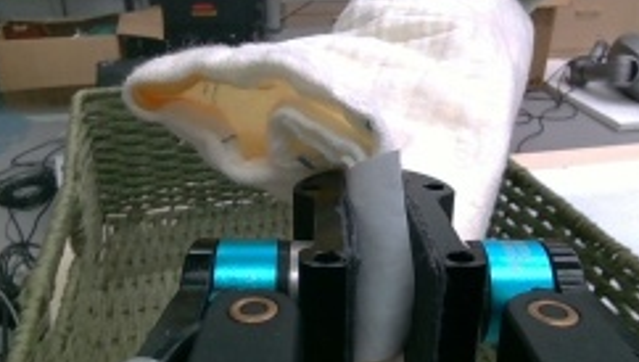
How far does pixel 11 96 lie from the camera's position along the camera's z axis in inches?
98.37

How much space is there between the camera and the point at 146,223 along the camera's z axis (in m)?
0.480

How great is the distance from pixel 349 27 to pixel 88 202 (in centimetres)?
24.2

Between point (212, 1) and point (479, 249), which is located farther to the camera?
point (212, 1)

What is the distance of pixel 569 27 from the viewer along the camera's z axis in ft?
9.707

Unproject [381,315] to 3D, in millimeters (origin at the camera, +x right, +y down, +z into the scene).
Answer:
(10, 21, 89)

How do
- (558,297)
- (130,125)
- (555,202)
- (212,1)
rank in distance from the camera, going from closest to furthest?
(558,297), (555,202), (130,125), (212,1)

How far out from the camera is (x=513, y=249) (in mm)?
85

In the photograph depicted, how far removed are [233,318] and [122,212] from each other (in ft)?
1.430

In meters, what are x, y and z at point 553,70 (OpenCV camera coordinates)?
(1.165, -0.553, 2.880)

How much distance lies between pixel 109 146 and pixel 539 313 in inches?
16.73

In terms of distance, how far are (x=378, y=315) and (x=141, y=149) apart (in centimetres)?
40.1

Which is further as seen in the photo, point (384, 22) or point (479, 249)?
point (384, 22)

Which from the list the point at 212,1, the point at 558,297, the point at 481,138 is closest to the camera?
the point at 558,297

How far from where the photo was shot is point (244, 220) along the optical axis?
1.593 ft

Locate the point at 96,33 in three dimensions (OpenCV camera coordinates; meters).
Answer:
(-0.969, -0.642, 2.482)

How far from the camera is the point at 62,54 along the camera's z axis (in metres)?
2.367

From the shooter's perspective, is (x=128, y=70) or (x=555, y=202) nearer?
(x=555, y=202)

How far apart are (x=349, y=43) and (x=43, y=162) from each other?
2.080m

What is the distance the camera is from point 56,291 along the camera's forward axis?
0.249 metres

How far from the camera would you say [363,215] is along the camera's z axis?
92 mm

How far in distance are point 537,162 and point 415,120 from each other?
47.0 centimetres

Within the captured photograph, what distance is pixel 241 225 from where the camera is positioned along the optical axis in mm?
478
